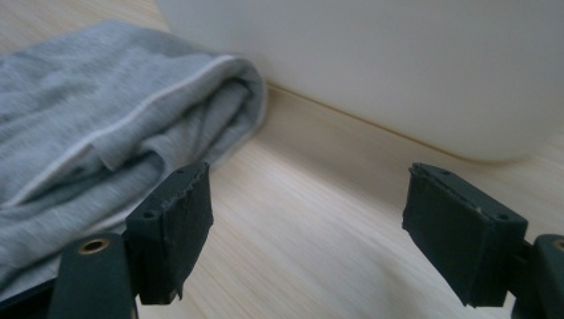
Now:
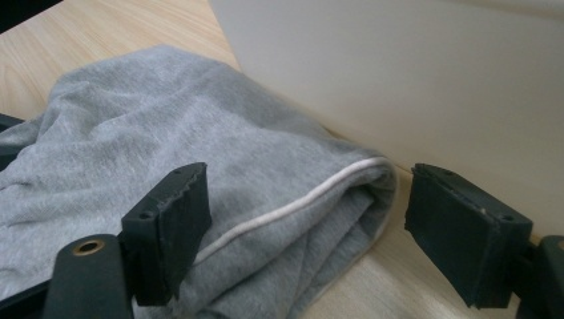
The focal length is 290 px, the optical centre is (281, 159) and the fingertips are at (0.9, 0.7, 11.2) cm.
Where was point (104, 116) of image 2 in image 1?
[51, 69]
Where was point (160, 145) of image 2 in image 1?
[101, 86]
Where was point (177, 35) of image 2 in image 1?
[122, 14]
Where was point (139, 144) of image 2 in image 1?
[83, 86]
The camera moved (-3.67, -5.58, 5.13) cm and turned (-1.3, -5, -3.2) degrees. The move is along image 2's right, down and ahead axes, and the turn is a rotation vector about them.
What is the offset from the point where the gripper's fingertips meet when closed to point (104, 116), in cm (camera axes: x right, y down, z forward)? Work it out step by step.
In image 1: (51, 69)
Lens distortion: small
Without the rotation = (51, 69) rotated by (1.3, 5, 3.2) degrees = (93, 56)
Shift in y = 56 - 116 = -60 px
Pixels from centre = 56 - 159 = -103 px
Depth = (focal length × move down - pixels from centre × move ahead) / shift = (290 × (-5.58) - (-103) × 5.13) / (-60) = (-1618.2 - (-528.39)) / (-60) = -1089.81 / (-60) = 18.2 cm
Right of the camera = (x - centre x) × depth / focal length = (104 - 281) × 18.2 / 290 = -11.1 cm
Down from the camera = (y - centre y) × depth / focal length = (116 - 159) × 18.2 / 290 = -2.7 cm
Offset = (right, down, depth) - fingertips = (-11.1, -2.7, 18.2) - (0.9, 0.7, 11.2) = (-12.0, -3.4, 7.0) cm
Would the fingertips close on that exact spot? no
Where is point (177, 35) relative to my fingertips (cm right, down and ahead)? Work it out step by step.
In image 1: (122, 14)
Lens distortion: small
Without the rotation = (122, 14) rotated by (1.3, 5, 3.2) degrees = (160, 4)
Shift in y = 4 - 35 = -31 px
Pixels from centre = 4 - 159 = -155 px
Depth = (focal length × move down - pixels from centre × move ahead) / shift = (290 × (-5.58) - (-155) × 5.13) / (-31) = (-1618.2 - (-795.15)) / (-31) = -823.05 / (-31) = 26.5 cm
Right of the camera = (x - centre x) × depth / focal length = (177 - 281) × 26.5 / 290 = -9.5 cm
Down from the camera = (y - centre y) × depth / focal length = (35 - 159) × 26.5 / 290 = -11.3 cm
Offset = (right, down, depth) - fingertips = (-9.5, -11.3, 26.5) - (0.9, 0.7, 11.2) = (-10.4, -12.0, 15.3) cm
Would the fingertips close on that exact spot? no
